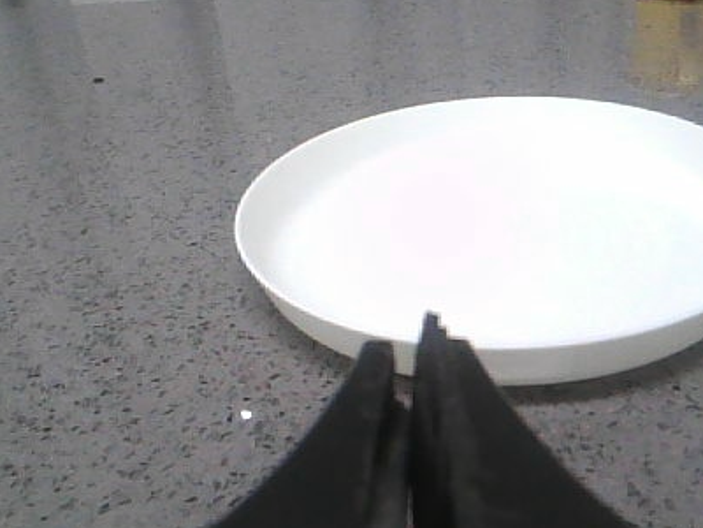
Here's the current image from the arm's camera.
Prompt: So how far is pixel (262, 148) from the white plate at pixel (515, 226)?
Response: 14.7 cm

Prompt: what's the gap in depth from pixel (301, 500) to the white plate at pixel (515, 226)
Response: My estimate is 23.3 cm.

Prompt: Depth of pixel (419, 507) from the viewer?
Response: The camera is 10.5 cm from pixel (419, 507).

